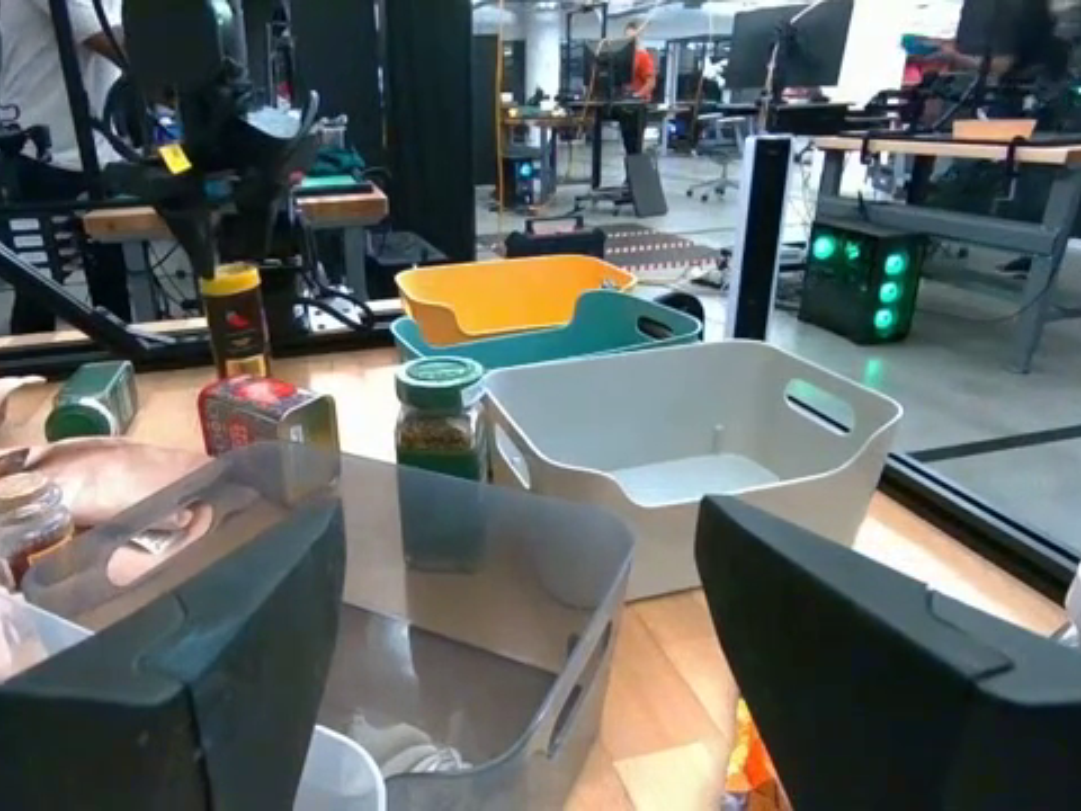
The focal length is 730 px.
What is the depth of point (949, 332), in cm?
342.0
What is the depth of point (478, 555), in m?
0.322
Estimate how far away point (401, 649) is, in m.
0.333
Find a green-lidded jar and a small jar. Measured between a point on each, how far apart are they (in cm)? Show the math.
Green-lidded jar: at (442, 435), depth ≈ 35.8 cm
Small jar: at (28, 517), depth ≈ 37.1 cm
Offset in the image plane ≈ 21.7 cm
Depth offset = 37.1 - 35.8 = 1.3 cm
Straight-line distance = √(offset in the image plane² + depth offset²) = √(21.7² + 1.3²) = 21.7 cm
